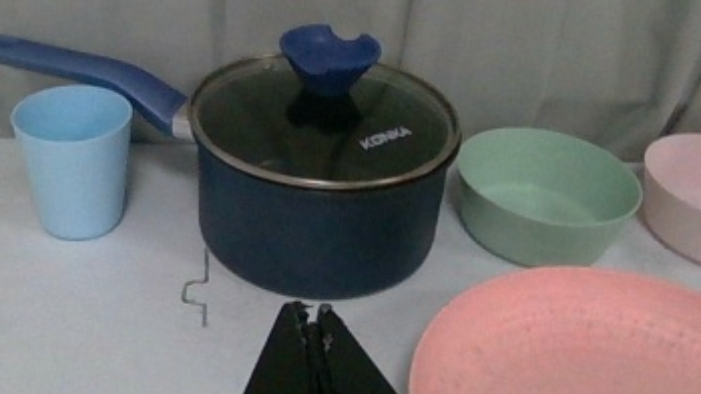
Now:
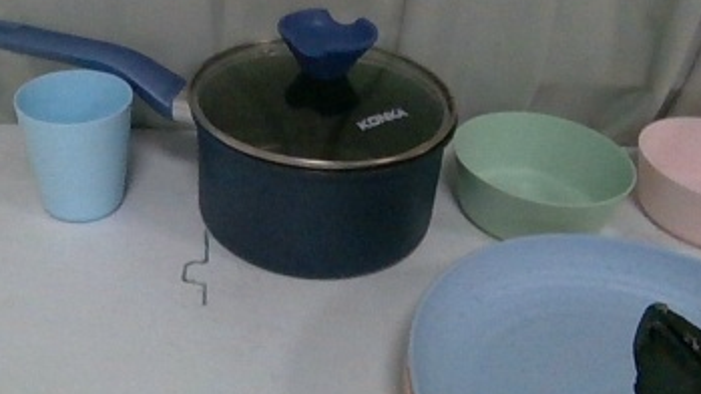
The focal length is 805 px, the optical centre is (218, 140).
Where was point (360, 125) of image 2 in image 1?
[363, 144]
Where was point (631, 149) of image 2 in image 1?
[637, 166]
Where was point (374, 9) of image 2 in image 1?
[377, 23]
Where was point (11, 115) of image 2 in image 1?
[8, 130]
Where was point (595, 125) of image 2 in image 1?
[601, 141]
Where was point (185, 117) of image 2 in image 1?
[185, 134]
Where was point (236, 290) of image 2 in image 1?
[236, 311]
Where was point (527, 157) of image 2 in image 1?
[531, 174]
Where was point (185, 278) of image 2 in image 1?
[185, 298]
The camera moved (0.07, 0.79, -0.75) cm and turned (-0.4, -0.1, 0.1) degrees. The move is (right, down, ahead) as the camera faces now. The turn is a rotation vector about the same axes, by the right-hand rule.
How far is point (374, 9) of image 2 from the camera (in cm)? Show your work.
In image 1: (377, 23)
Lens distortion: small
Corrected for the turn = (377, 23) rotated by (0.4, 0.1, -0.1) degrees = (378, 17)
Shift in y = 17 - 9 = 8 px, too small to triangulate
Depth by eye ≈ 57.4 cm
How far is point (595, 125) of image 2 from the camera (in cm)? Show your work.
In image 1: (601, 141)
Lens distortion: small
Corrected for the turn = (601, 141) rotated by (0.4, 0.1, -0.1) degrees = (603, 135)
Shift in y = 135 - 125 = 10 px
Pixels from centre = 135 - 140 = -5 px
Depth = (focal length × move down - pixels from centre × move ahead) / shift = (805 × 0.79 - (-5) × (-0.75)) / 10 = (635.95 - 3.75) / 10 = 632.2 / 10 = 63.2 cm
